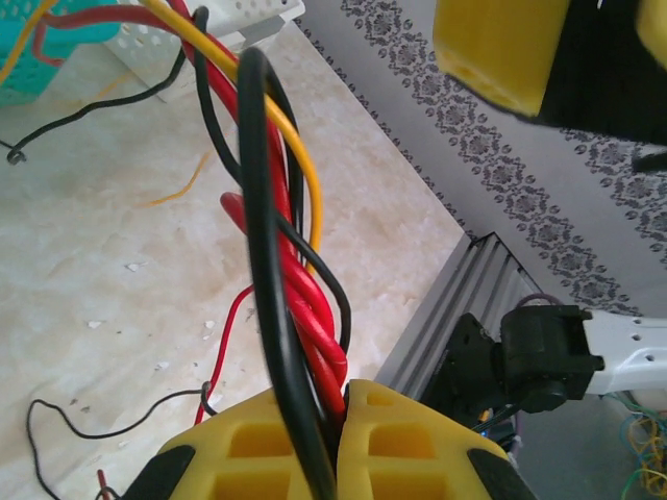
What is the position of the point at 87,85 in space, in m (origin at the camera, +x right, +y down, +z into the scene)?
(-0.210, -0.147, 0.355)

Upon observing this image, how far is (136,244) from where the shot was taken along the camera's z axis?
0.320m

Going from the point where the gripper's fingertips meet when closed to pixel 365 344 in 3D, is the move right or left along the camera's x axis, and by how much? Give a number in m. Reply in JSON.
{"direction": "right", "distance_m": 0.038}

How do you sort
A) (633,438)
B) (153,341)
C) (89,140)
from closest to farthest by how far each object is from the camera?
1. (153,341)
2. (89,140)
3. (633,438)

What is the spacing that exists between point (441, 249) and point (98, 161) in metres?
0.428

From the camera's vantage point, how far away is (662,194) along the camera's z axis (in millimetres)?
544

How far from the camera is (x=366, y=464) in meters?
0.060

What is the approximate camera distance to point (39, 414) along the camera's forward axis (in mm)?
239

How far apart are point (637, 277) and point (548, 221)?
0.491ft

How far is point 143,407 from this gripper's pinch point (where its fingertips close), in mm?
228

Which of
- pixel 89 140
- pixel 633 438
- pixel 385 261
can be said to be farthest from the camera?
pixel 633 438

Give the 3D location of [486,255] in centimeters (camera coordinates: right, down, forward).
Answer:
(25.0, 0.4, 64.1)

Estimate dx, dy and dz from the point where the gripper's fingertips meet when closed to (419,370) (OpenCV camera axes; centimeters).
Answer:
(10.0, 9.2, 35.0)

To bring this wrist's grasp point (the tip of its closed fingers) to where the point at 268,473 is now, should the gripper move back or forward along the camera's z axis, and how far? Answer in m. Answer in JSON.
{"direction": "back", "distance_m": 0.034}

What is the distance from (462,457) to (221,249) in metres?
0.325

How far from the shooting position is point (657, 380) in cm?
33.5

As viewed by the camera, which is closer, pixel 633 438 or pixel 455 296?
pixel 455 296

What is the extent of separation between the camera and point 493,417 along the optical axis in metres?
0.421

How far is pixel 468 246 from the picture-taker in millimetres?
639

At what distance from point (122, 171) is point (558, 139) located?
56.0cm

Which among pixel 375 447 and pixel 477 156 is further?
pixel 477 156

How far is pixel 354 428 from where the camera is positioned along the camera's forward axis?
7.0 centimetres

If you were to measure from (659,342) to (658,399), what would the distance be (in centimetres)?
45.9

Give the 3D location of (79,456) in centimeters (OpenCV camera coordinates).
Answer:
(-14.7, 12.1, 24.2)

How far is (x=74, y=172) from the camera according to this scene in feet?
1.034

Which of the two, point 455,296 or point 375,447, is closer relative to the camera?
point 375,447

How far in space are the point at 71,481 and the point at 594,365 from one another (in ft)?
1.269
